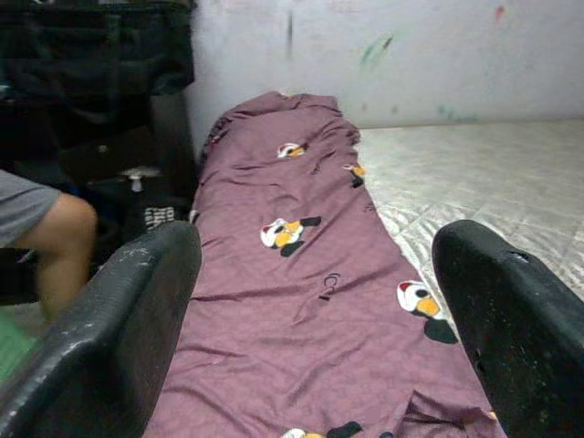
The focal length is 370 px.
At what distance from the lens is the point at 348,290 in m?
0.609

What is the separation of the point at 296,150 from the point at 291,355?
733 millimetres

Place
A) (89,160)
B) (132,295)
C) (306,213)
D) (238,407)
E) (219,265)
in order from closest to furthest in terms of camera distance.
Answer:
(132,295), (238,407), (219,265), (306,213), (89,160)

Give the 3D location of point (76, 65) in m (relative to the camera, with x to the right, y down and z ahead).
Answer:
(-0.516, -0.363, 0.876)

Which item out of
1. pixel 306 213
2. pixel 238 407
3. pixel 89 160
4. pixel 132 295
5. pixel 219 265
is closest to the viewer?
pixel 132 295

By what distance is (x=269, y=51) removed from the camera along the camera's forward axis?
4.110ft

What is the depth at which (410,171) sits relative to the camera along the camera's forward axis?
104.5cm

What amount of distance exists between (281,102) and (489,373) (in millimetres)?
1271

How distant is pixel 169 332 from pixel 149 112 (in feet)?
3.301

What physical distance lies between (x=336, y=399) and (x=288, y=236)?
36.4 cm

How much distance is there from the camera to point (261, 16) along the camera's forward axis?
120.2cm

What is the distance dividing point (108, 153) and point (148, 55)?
0.297 metres

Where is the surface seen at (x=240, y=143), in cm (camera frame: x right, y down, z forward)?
(-16.1, -22.4, 111.2)

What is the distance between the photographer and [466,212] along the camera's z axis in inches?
33.12

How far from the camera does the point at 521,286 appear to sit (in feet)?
0.213

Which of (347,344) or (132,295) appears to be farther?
(347,344)

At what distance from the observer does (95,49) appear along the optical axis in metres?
0.865

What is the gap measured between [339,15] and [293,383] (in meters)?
1.165

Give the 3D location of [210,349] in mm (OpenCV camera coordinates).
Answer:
(-118, 184, 522)

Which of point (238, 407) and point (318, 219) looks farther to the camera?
point (318, 219)

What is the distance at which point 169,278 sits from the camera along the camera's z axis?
7.9 centimetres

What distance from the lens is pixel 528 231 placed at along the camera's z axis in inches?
30.24

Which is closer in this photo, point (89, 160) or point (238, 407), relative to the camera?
point (238, 407)
